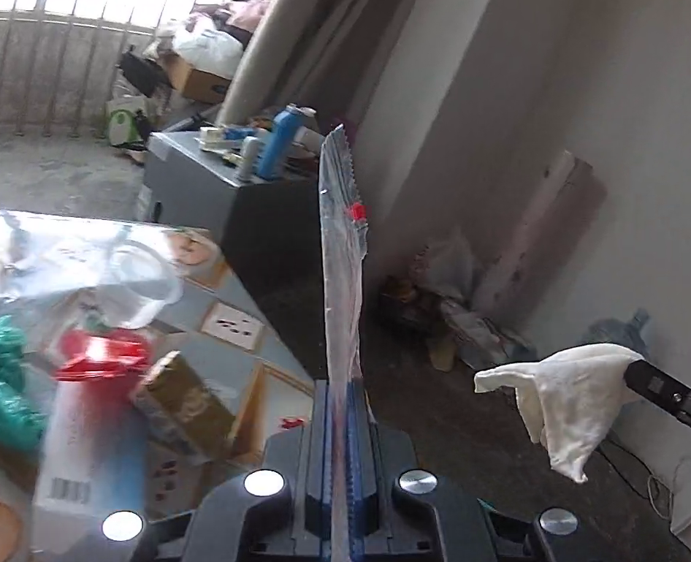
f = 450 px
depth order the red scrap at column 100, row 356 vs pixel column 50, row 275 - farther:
pixel column 50, row 275
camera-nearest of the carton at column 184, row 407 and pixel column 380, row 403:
the carton at column 184, row 407
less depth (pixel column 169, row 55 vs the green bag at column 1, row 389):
the green bag at column 1, row 389
